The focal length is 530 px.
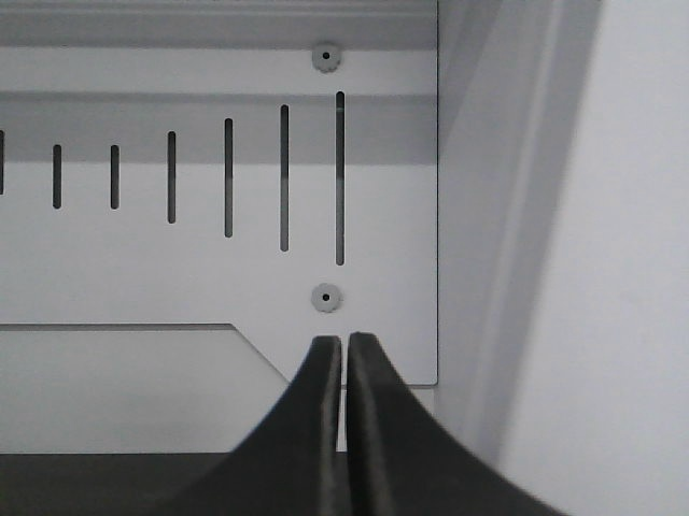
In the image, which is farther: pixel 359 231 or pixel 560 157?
pixel 359 231

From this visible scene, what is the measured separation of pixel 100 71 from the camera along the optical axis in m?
0.944

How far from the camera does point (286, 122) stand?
0.953 m

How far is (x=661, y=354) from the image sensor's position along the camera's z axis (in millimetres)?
258

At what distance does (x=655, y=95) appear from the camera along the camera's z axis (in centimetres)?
24.2

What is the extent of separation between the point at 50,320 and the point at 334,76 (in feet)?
2.172

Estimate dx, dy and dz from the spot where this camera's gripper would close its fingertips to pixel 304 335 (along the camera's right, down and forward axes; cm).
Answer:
(-7.2, 14.1, 82.7)

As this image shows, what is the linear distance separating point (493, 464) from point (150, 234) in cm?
66.1

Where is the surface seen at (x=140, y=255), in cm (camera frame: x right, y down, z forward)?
(-35.8, 2.6, 94.2)

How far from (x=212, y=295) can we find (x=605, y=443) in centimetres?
70.0

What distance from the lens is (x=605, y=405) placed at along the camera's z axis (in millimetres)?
383

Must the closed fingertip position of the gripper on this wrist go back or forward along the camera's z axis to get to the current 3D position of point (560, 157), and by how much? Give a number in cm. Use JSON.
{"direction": "forward", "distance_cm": 14.8}

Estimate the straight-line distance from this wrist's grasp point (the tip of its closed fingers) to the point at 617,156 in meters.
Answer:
0.203

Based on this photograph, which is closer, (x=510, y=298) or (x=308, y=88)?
(x=510, y=298)

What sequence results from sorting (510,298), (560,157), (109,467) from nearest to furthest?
1. (560,157)
2. (510,298)
3. (109,467)

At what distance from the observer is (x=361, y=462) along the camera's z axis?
88 mm

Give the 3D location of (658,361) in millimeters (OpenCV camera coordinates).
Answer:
(152, 59, 262)

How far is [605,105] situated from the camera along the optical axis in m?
0.255

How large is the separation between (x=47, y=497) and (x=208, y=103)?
680 millimetres

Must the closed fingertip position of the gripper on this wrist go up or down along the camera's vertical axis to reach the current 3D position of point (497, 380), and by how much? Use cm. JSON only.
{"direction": "down", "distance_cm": 13.5}

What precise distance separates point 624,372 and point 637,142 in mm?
147

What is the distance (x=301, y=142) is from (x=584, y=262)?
72.6 centimetres

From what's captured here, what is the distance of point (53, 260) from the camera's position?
938 millimetres

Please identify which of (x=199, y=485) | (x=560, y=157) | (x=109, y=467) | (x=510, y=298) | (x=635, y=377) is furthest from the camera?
(x=109, y=467)

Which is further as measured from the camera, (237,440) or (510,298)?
(237,440)

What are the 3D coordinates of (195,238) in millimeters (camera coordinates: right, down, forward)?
(-263, -4, 944)

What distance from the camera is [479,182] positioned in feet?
2.295
